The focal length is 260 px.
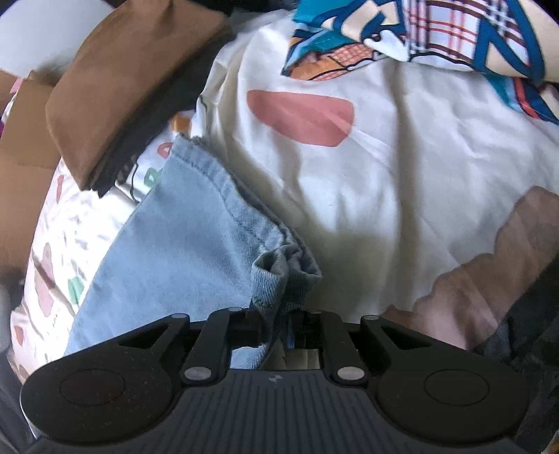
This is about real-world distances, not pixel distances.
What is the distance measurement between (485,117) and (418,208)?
3.44 inches

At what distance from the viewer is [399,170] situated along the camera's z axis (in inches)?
5.85

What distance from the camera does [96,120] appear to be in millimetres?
232

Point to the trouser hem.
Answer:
(279,275)

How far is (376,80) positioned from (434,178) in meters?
0.084

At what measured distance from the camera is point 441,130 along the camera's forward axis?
0.457ft

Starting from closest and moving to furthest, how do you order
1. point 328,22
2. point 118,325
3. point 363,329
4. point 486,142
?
point 363,329 < point 486,142 < point 328,22 < point 118,325

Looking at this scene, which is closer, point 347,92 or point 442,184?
point 442,184

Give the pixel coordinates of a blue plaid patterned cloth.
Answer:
(436, 38)

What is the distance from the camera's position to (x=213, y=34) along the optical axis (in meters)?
0.203

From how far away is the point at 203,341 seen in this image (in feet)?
0.232

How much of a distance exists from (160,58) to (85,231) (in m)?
0.281

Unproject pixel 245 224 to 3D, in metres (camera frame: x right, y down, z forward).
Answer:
(-0.022, -0.010, 0.167)

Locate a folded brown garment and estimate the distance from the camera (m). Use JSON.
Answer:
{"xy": [129, 80], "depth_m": 0.218}

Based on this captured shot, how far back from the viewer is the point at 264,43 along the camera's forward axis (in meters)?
0.195

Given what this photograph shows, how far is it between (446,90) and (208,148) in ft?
0.683

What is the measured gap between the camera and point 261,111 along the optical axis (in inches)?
7.90

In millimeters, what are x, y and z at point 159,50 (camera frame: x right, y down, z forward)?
(-133, -209, 209)

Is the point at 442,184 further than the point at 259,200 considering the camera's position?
No

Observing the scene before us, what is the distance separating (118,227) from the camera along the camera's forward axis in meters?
0.278
